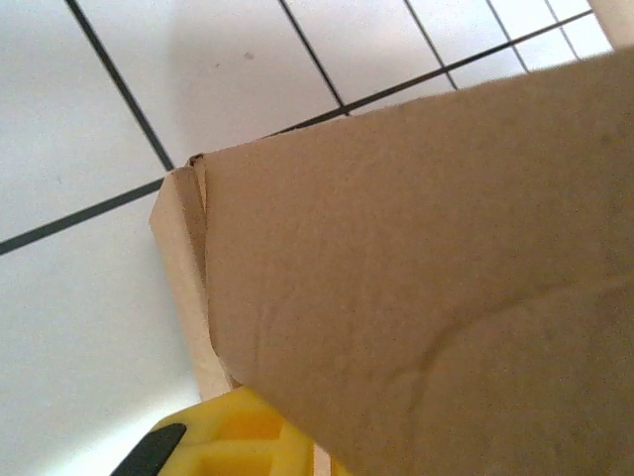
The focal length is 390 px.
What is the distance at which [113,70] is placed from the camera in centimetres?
15.5

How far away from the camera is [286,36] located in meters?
0.203

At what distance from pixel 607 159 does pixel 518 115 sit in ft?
0.033

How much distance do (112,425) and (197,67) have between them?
14.6 centimetres

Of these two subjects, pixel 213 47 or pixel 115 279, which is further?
pixel 213 47

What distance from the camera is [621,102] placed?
37 mm

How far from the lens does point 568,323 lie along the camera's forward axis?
4.1 cm

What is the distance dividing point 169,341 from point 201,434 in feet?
0.288

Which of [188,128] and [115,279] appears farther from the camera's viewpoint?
[188,128]

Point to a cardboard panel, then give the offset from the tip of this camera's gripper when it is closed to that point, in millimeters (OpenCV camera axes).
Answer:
[416,279], offset (12, -29, -41)

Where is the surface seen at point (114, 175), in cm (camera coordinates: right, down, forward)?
(-7.6, -2.5, 14.7)

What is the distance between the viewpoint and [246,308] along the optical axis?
0.084 metres

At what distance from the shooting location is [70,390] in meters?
0.125

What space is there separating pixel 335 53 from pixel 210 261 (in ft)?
0.548

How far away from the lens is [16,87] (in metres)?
0.138

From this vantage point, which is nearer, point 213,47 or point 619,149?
point 619,149

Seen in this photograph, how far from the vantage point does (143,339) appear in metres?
0.138

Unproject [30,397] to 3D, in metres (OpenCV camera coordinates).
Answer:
(-0.088, 0.048, 0.119)
